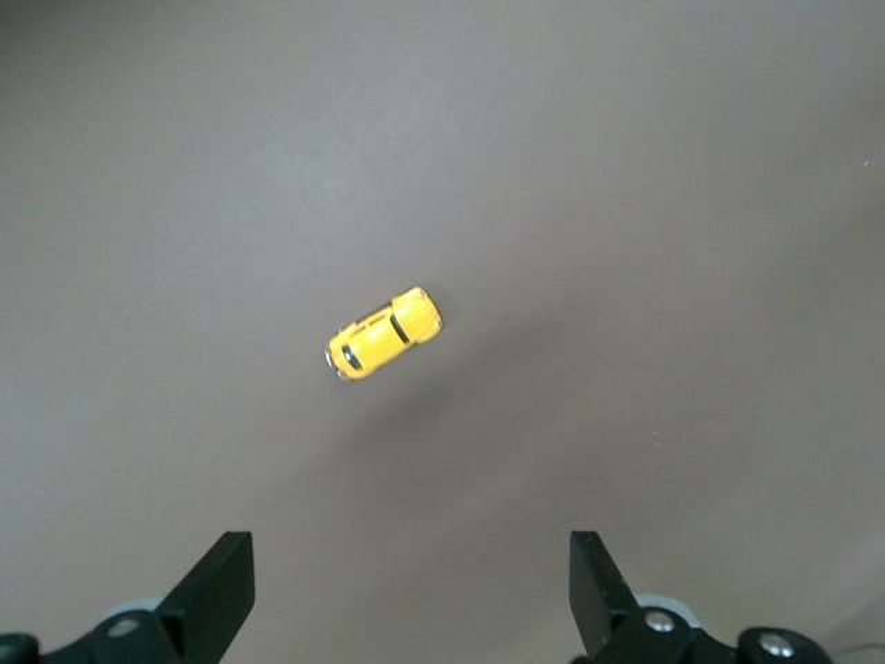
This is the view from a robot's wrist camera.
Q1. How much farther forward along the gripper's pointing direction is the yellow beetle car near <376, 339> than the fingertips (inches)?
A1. Approximately 12.6 inches.

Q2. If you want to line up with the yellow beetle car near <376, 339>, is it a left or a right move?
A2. Left.

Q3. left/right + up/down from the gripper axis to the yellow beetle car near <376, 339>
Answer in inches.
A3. Left 2.1 inches, then up 1.3 inches.

